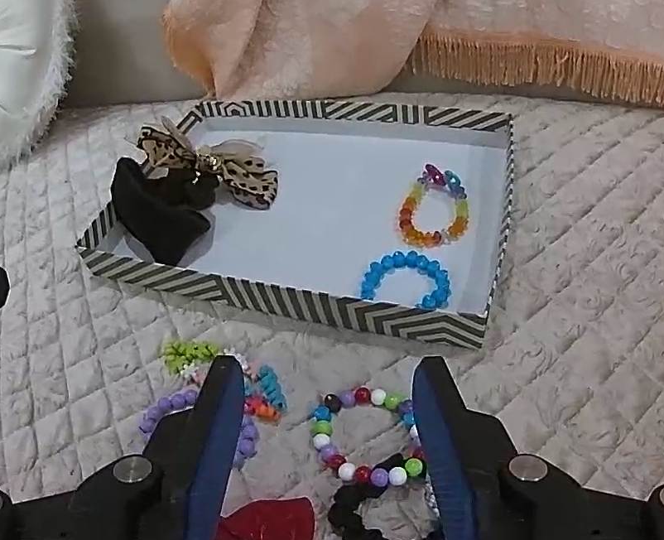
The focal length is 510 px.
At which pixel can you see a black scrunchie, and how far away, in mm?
(383,523), 241 mm

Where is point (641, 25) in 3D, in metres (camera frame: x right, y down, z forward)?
(0.318, -0.243, 0.407)

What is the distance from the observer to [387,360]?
1.041 ft

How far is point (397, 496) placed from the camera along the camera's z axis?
25.2cm

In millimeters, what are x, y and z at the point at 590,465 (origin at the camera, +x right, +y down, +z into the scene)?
(143, 110, 243)

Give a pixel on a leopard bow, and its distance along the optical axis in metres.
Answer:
(223, 164), 0.442 metres

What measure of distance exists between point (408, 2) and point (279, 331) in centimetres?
33.9

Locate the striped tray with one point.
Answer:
(281, 307)

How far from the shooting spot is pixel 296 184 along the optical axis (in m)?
0.451

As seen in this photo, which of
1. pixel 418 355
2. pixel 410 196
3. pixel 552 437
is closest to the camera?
pixel 552 437

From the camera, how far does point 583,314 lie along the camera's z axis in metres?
0.314

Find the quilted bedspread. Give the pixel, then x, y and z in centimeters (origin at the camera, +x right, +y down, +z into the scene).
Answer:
[648, 318], at (21.5, 3.5, 29.9)

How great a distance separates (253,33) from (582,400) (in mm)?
499

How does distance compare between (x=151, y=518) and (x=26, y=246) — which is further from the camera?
(x=26, y=246)

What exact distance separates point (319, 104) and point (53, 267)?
0.996 ft

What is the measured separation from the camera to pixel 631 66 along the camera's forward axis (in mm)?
439

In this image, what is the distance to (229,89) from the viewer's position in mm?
590

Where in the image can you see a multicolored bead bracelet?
(366, 436)

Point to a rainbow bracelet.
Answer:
(432, 206)

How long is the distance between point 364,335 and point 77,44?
636 millimetres

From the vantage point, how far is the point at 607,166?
0.409 meters

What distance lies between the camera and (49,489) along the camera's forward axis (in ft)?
0.901

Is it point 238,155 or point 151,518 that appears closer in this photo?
point 151,518
